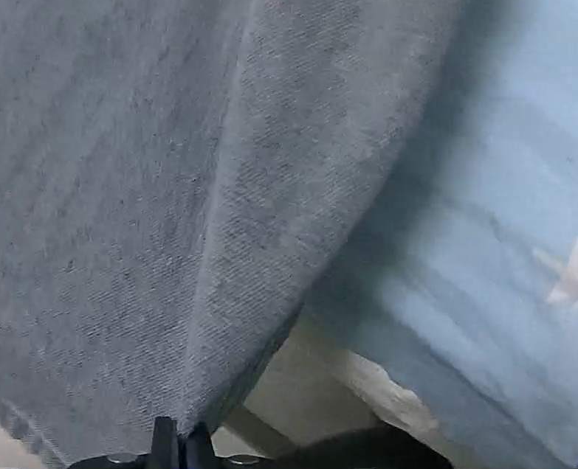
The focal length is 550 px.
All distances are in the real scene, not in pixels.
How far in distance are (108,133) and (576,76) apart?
164 millimetres

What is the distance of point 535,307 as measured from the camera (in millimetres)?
182

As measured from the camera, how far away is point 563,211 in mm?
176

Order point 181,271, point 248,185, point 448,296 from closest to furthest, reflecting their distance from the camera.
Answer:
1. point 248,185
2. point 181,271
3. point 448,296

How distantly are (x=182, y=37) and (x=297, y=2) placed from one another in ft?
0.16

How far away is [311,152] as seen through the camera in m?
0.14

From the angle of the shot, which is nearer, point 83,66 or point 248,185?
point 248,185

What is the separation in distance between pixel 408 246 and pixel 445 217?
0.059ft

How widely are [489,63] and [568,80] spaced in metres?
0.03

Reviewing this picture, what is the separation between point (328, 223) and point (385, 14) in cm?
5.8

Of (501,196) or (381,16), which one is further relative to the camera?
(501,196)

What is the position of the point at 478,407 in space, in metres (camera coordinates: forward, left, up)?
(0.191, -0.074, -0.062)

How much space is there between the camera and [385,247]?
0.676 ft

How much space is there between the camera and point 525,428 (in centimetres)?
18.3

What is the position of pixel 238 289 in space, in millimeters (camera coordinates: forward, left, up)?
(142, 13, -14)

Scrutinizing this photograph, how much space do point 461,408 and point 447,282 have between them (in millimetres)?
48

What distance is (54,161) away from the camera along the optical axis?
0.18 metres

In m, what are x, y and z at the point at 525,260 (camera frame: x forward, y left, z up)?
(0.183, -0.085, -0.007)

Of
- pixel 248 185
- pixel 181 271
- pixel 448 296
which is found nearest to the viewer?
pixel 248 185

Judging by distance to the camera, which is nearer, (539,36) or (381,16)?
(381,16)

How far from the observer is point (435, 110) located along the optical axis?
0.20m

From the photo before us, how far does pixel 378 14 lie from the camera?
0.14 metres

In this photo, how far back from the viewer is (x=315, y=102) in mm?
136
